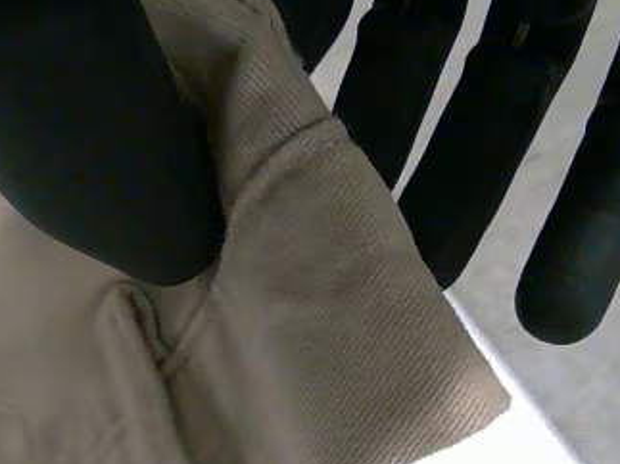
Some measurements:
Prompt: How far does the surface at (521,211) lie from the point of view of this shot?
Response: Around 71.7 centimeters.

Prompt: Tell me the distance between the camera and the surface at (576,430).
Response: The depth is 69.8 centimeters.

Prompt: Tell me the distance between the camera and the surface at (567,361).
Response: 70.0 centimeters.

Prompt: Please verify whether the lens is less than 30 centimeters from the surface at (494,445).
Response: no

